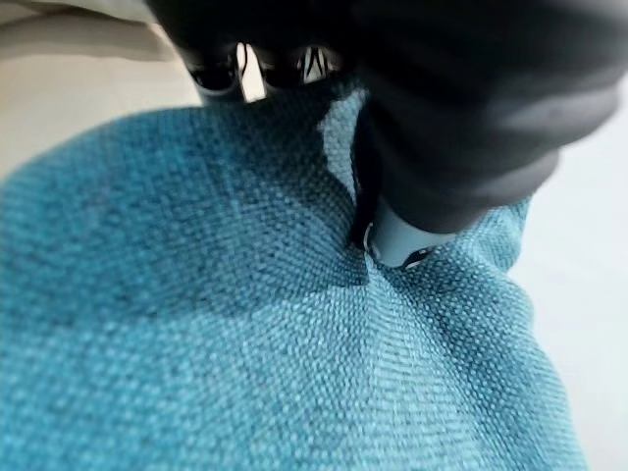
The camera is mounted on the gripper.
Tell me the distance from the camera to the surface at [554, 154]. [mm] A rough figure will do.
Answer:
60
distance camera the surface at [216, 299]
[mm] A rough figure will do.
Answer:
74
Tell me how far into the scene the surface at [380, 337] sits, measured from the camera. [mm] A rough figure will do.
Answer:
95
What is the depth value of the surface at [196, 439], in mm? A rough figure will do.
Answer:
62
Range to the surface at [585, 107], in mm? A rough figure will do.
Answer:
48
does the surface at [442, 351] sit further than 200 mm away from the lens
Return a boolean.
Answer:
False
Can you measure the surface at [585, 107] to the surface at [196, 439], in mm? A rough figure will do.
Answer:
91
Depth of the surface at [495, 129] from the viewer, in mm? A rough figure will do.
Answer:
49
